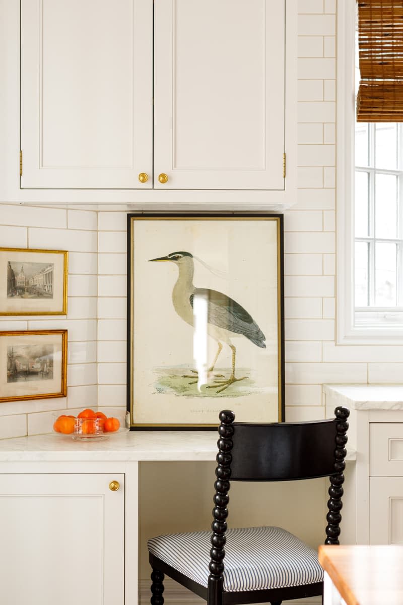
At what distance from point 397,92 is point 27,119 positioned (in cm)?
154

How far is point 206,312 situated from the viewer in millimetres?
2373

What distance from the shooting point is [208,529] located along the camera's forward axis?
95.6 inches

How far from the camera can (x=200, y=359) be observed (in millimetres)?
2365

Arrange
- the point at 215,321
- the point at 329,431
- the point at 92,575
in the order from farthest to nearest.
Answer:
1. the point at 215,321
2. the point at 92,575
3. the point at 329,431

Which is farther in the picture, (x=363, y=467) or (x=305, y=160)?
(x=305, y=160)

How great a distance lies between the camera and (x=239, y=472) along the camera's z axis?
1.54 meters

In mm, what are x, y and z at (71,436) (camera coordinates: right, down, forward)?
(-487, 500, 2162)

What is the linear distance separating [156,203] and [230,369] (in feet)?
2.43

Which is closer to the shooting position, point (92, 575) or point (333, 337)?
point (92, 575)

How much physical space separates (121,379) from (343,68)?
5.27 ft

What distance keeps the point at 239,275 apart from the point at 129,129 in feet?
2.40

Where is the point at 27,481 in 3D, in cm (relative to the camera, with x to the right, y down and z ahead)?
(-58, 60, 192)

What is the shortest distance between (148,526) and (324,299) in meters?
1.21

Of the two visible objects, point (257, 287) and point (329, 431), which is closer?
point (329, 431)

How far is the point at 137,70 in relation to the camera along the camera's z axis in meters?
2.02

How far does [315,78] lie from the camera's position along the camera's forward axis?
245 cm

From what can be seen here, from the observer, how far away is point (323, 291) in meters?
2.46

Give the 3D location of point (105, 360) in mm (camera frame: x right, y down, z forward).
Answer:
(-400, 242, 2400)

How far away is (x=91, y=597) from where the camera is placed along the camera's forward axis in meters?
1.93

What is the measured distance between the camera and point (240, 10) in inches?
80.1

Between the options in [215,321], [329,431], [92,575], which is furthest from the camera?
[215,321]

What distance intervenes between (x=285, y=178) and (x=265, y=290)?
51 centimetres
